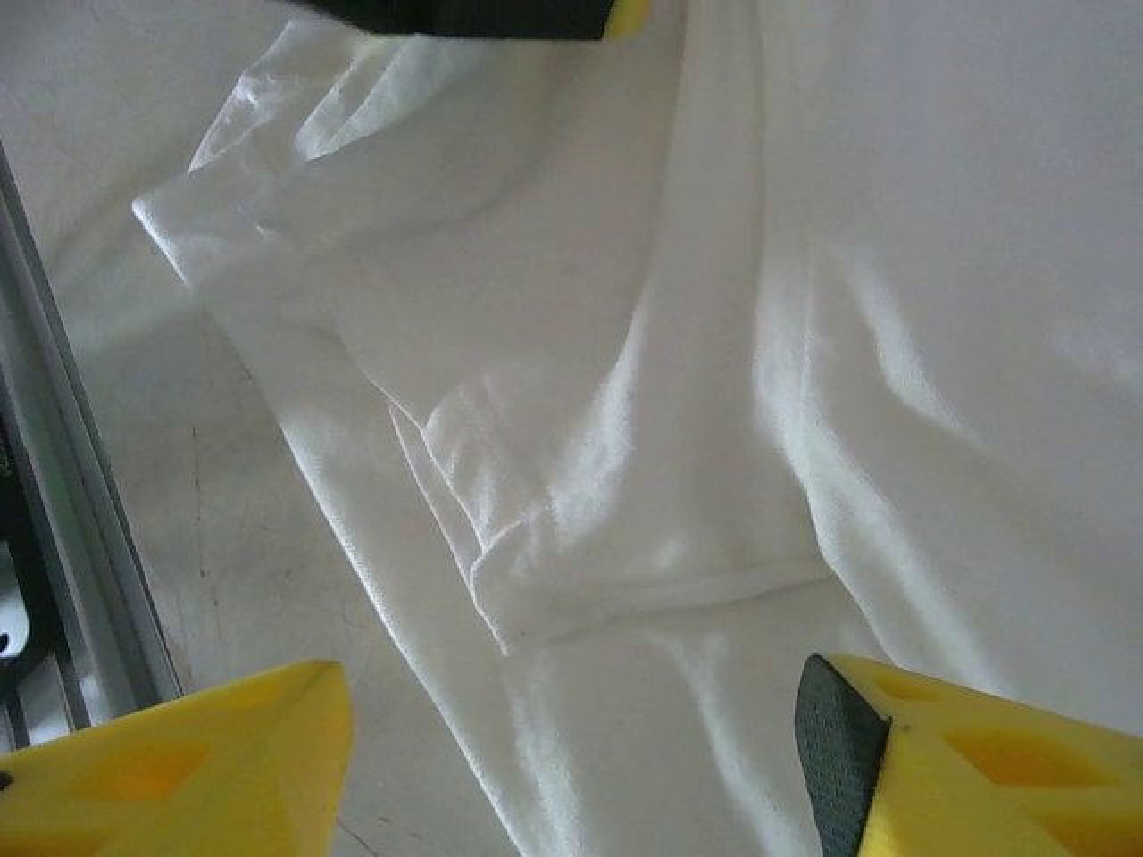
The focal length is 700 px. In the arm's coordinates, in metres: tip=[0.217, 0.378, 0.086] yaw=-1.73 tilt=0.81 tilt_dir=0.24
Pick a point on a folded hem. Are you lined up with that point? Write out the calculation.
Folded hem: pixel (590, 574)
Spot straight below the gripper: (694, 665)
Offset right in the image ≈ -0.025 m
Offset up in the image ≈ 0.020 m
Image right, in the arm's axes = (cos(yaw), sin(yaw)) = (cos(-1.73), sin(-1.73)) = (-0.159, -0.987)
Image up, in the arm's axes = (-sin(yaw), cos(yaw)) = (0.987, -0.159)
Move = offset right × image right + offset up × image up = -0.025 × (-0.159, -0.987) + 0.020 × (0.987, -0.159) = (0.024, 0.021) m
Target = tip + move = (0.217, 0.378) + (0.024, 0.021) = (0.241, 0.399) m
Length of the move = √(0.024² + 0.021²) = 0.032 m
Lined up (within 0.02 m)? 0.032 ≥ 0.02, so no
